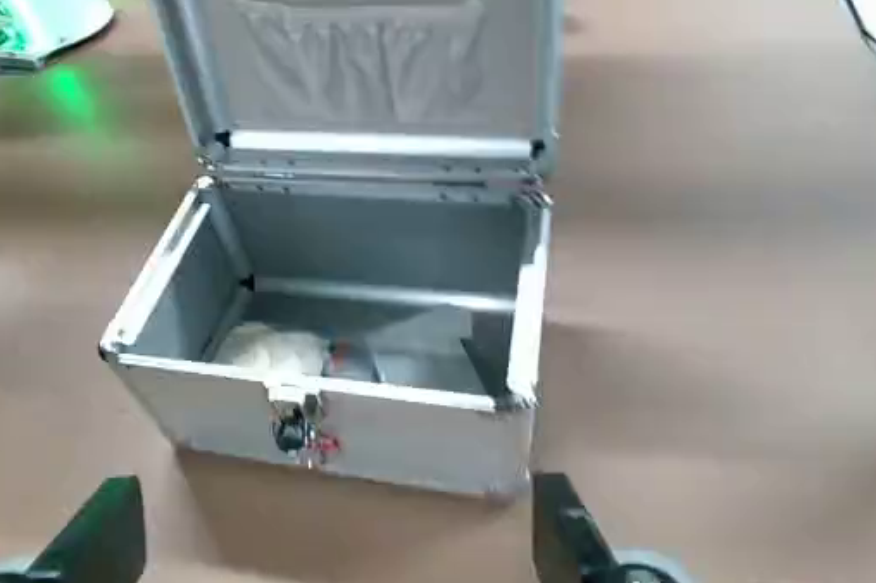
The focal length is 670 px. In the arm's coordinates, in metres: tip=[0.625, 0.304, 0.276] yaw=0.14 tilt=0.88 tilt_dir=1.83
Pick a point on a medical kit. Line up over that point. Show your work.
Medical kit: at (342, 349)
Spot straight below the gripper: below the image
Error right in the image: about -0.059 m
Error up in the image: about 0.219 m
Image right, in the arm's axes = (cos(yaw), sin(yaw)) = (cos(0.14), sin(0.14)) = (0.990, 0.140)
Image up, in the arm's axes = (-sin(yaw), cos(yaw)) = (-0.140, 0.990)
Move = error right * image right + error up * image up = -0.059 * (0.990, 0.140) + 0.219 * (-0.140, 0.990) = (-0.089, 0.209) m
New position = tip + move = (0.625, 0.304) + (-0.089, 0.209) = (0.536, 0.513) m
Length of the move = sqrt((-0.089)^2 + 0.209^2) = 0.227 m
Lined up already (within 0.02 m)? 0.227 >= 0.02, so no
